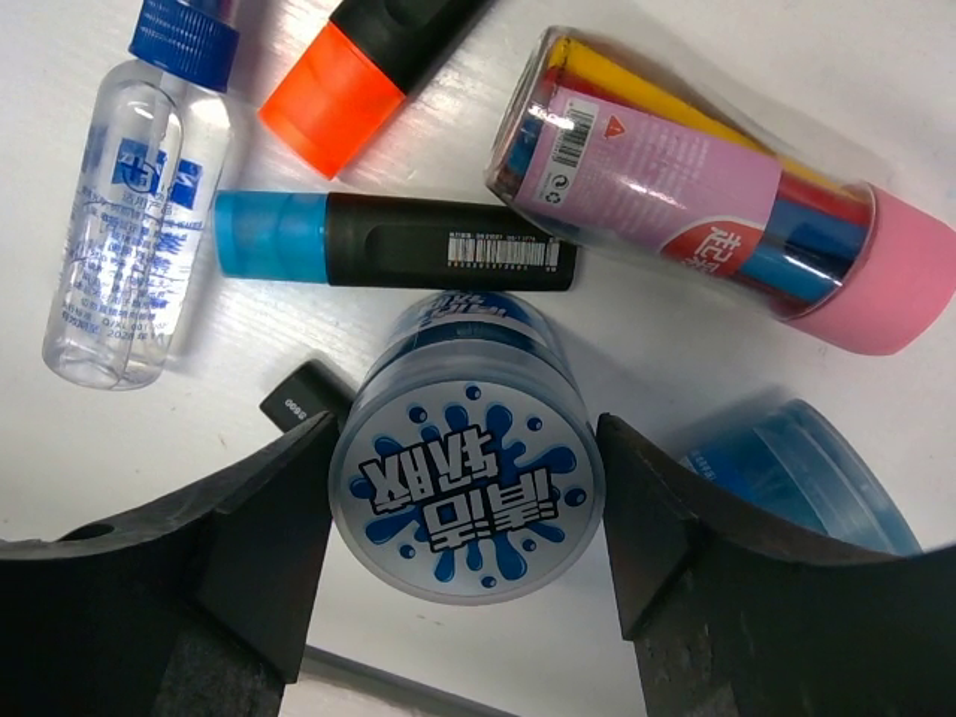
<question>What is the direct line distance between the orange-ended highlighter near (350, 82) and the upright round blue roll near (466, 490)? Answer in m. Answer in a sentence.</question>
<answer>The 3D distance between the orange-ended highlighter near (350, 82) and the upright round blue roll comes to 0.108 meters.</answer>
<question>how wide the upright round blue roll is? Answer in m. Answer in a sentence.</question>
<answer>The true width of the upright round blue roll is 0.057 meters.</answer>
<question>Which is farther from the spot the photo was taken from, the blue-ended highlighter near (404, 256) or the upright round blue roll? Answer in a sentence.</question>
<answer>Measured from the camera, the farther of the blue-ended highlighter near (404, 256) and the upright round blue roll is the blue-ended highlighter.</answer>
<question>Estimate how far from the lens the orange-ended highlighter near (350, 82) is. Answer in m. Answer in a sentence.</question>
<answer>The camera is separated from the orange-ended highlighter near (350, 82) by 0.152 meters.</answer>
<question>Depth to the pink tube, please. Answer in m. Answer in a sentence.</question>
<answer>Relative to the camera, the pink tube sits at a depth of 0.137 meters.</answer>
